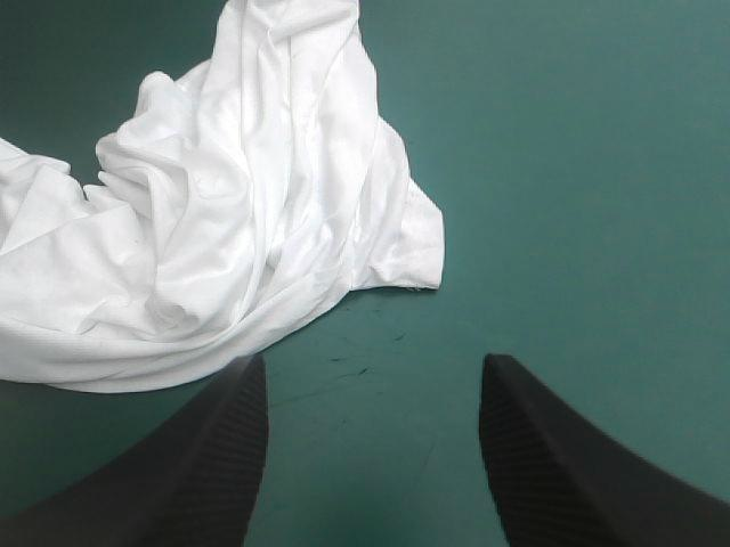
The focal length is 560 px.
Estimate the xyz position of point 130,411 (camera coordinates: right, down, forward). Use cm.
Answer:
(-14.3, 10.1, 34.9)

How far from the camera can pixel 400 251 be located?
0.391 meters

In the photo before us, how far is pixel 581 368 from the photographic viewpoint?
1.203ft

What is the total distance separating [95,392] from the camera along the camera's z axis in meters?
0.352

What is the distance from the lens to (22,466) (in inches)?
13.17

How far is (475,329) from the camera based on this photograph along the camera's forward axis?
376 mm

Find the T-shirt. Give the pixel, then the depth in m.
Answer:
[218, 228], 0.355 m

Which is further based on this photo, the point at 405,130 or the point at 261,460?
the point at 405,130

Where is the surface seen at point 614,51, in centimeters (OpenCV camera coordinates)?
(21.2, -16.6, 48.1)

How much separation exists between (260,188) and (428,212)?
12.0 centimetres

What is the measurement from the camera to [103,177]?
40.9 cm

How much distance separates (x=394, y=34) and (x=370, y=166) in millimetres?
140

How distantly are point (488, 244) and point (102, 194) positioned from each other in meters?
0.277

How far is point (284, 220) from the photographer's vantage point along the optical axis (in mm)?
399

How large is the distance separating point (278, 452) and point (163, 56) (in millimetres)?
326

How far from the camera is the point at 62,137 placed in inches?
16.83

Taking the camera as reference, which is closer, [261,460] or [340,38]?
[261,460]
